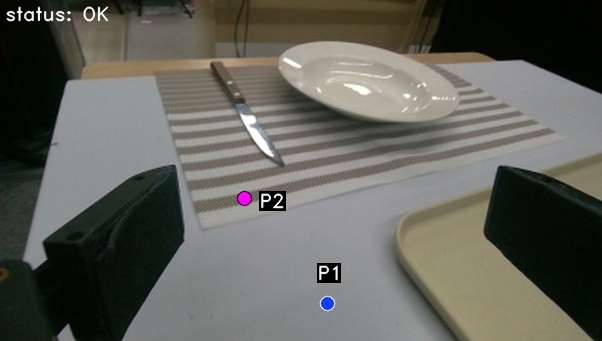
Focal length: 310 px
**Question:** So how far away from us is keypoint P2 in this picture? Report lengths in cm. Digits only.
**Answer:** 23.1

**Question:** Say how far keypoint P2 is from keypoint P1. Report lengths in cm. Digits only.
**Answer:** 9.6

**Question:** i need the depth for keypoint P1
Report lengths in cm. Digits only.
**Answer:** 17.8

